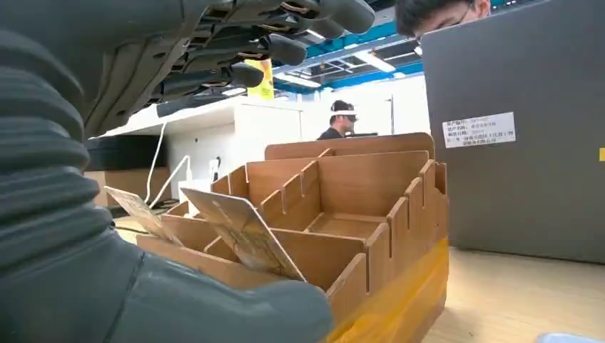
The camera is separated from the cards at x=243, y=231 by 5.4 inches.
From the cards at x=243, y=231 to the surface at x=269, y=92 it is 24.7 inches.
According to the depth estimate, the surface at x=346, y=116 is 70.2 inches from the camera.
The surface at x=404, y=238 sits 6.9 inches from the camera.
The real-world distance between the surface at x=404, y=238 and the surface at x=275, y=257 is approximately 3.2 inches.
